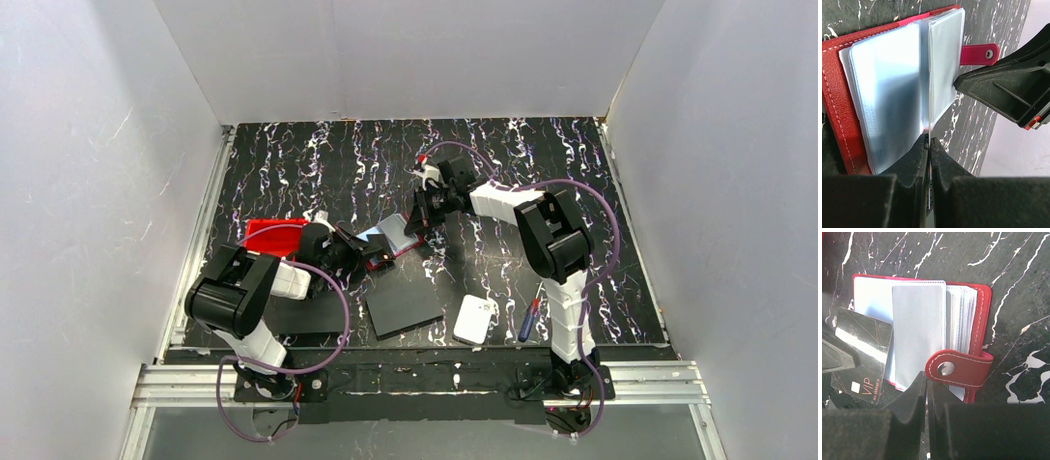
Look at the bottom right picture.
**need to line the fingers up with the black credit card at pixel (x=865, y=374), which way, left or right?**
left

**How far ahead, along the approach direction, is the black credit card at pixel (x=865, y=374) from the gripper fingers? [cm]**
2.7 centimetres

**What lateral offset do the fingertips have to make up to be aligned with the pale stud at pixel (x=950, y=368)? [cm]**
1.4 centimetres right

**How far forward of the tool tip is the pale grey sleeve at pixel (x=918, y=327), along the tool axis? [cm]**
2.9 centimetres

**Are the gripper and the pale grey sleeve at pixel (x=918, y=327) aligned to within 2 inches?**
yep

